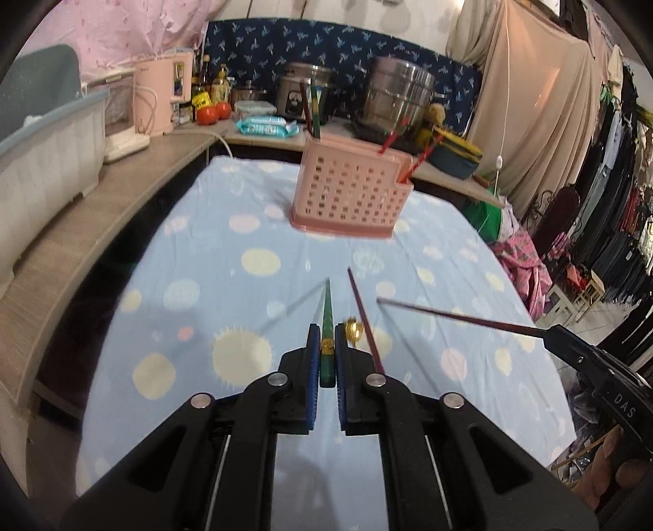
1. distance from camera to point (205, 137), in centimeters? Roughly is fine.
Approximately 54 centimeters.
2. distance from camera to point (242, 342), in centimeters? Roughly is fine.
Approximately 24 centimeters.
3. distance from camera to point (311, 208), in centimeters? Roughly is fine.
Approximately 38 centimeters.
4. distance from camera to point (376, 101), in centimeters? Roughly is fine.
Approximately 80 centimeters.
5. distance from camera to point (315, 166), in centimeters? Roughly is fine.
Approximately 33 centimeters.
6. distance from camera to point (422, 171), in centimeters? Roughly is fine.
Approximately 77 centimeters.
